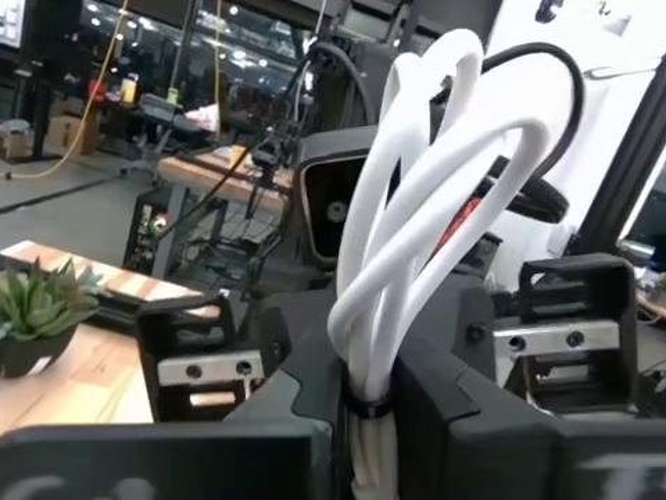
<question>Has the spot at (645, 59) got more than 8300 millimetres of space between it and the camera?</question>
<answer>No.</answer>
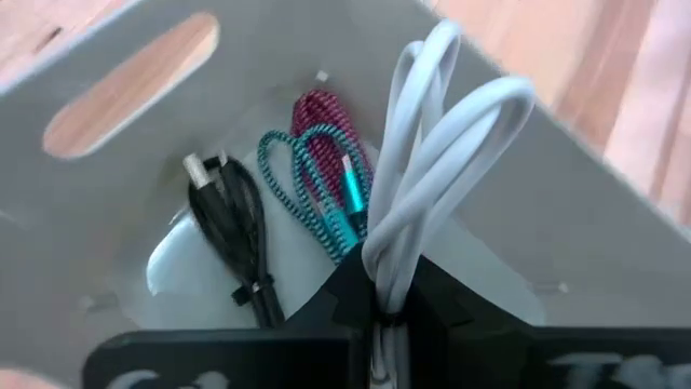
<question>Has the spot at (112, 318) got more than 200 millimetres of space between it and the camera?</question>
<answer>No.</answer>
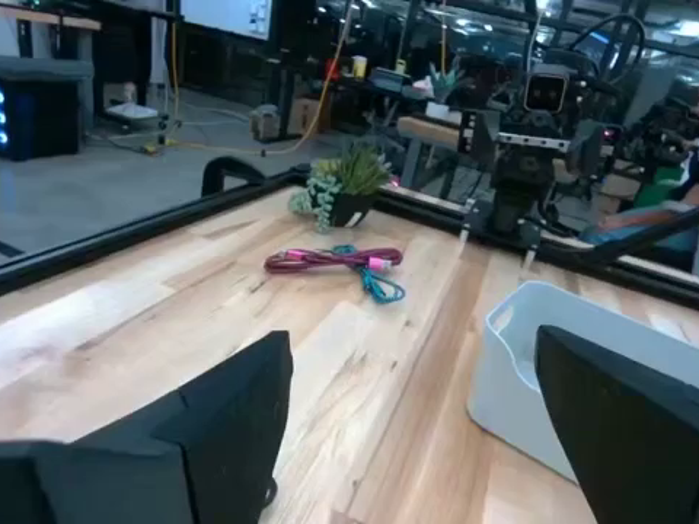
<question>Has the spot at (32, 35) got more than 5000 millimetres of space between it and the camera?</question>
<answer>No.</answer>
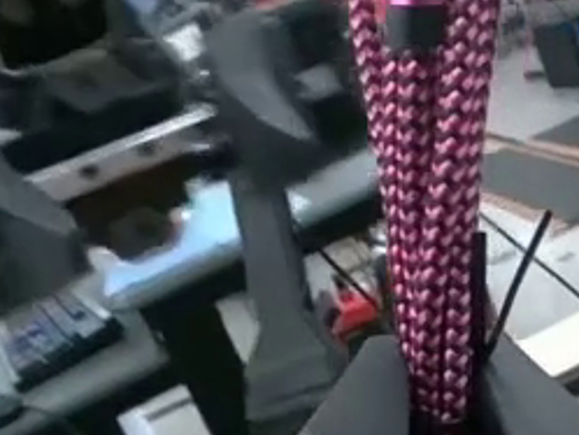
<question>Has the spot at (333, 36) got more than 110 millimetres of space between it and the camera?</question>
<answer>Yes.</answer>
